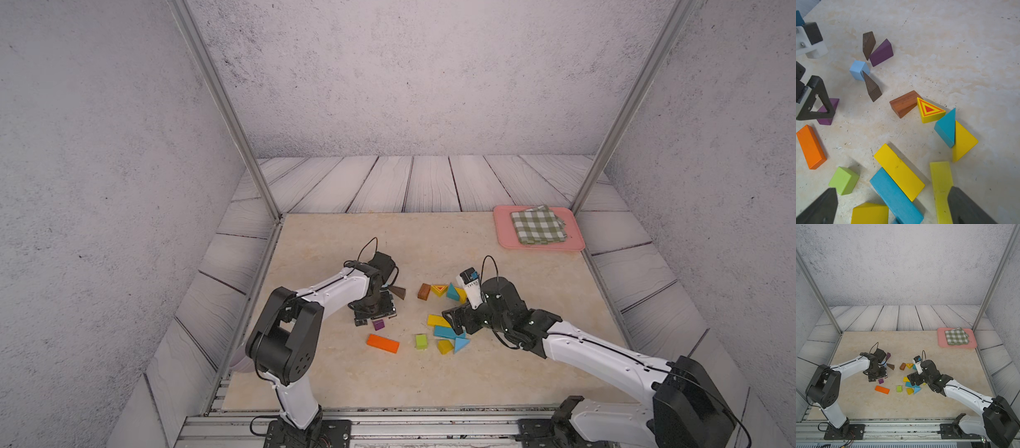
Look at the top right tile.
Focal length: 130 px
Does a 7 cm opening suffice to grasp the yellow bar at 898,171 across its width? Yep
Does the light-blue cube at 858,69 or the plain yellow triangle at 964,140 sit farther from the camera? light-blue cube
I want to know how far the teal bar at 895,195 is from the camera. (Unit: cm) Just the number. 18.6
